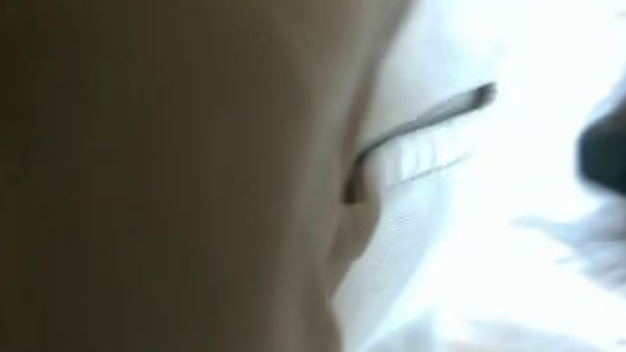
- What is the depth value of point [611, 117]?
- 23.5cm
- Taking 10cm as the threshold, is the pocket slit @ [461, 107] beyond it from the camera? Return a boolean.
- true
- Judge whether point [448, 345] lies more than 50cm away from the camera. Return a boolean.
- false
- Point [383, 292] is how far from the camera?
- 24.3cm
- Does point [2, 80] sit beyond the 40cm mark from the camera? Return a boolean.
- false
